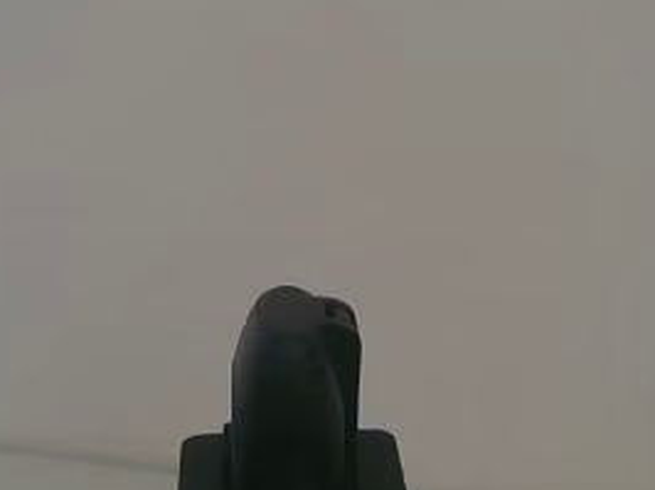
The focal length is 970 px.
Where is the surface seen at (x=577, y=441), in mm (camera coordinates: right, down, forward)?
(115, 92, 458)

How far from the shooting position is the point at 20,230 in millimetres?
469

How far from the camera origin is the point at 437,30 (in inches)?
16.08

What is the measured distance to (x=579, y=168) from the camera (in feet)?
1.37

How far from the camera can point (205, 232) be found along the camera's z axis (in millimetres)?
455

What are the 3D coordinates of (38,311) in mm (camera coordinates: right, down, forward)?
(-147, 34, 480)

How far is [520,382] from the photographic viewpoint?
0.45 meters

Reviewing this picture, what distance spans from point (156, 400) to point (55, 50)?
0.18 m

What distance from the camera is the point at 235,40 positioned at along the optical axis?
42.3 cm

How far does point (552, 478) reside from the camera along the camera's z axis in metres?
0.46

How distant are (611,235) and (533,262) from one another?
0.03 meters

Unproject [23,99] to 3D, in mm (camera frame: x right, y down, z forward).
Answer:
(-143, -68, 447)

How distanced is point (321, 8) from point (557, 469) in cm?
23.8

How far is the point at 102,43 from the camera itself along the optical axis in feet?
1.42

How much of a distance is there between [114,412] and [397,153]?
197 mm

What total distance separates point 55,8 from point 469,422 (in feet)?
0.89

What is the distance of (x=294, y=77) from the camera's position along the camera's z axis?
0.42 metres
